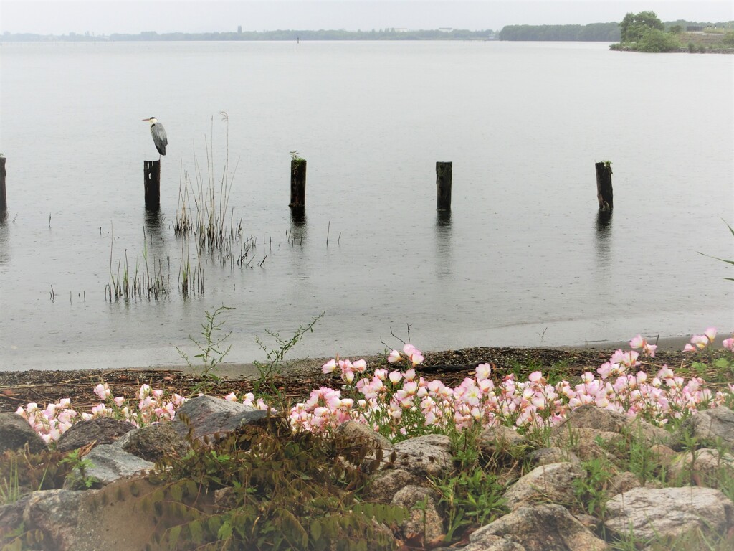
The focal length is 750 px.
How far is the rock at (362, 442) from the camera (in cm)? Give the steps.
Edge pixels: (333, 433), (391, 452)
Real size ≈ 29.1 cm
Size in the image = sqrt((391 - 333)^2 + (452 - 433)^2) = 61 px
Distance = focal length * real size / size in the image = 750 * 29.1 / 61 = 357.8 cm
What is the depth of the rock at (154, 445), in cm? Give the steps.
Edge pixels: (114, 444), (186, 447)
Real size ≈ 35.8 cm
Size in the image = sqrt((186 - 114)^2 + (447 - 444)^2) = 72 px
Distance = focal length * real size / size in the image = 750 * 35.8 / 72 = 372.9 cm
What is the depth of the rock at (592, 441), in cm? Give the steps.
Edge pixels: (550, 438), (624, 441)
Real size ≈ 37.6 cm
Size in the image = sqrt((624 - 550)^2 + (441 - 438)^2) = 74 px
Distance = focal length * real size / size in the image = 750 * 37.6 / 74 = 381.1 cm
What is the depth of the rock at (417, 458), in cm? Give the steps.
Edge pixels: (390, 455), (452, 455)
Real size ≈ 29.5 cm
Size in the image = 452 - 390 = 62 px
Distance = focal length * real size / size in the image = 750 * 29.5 / 62 = 356.9 cm
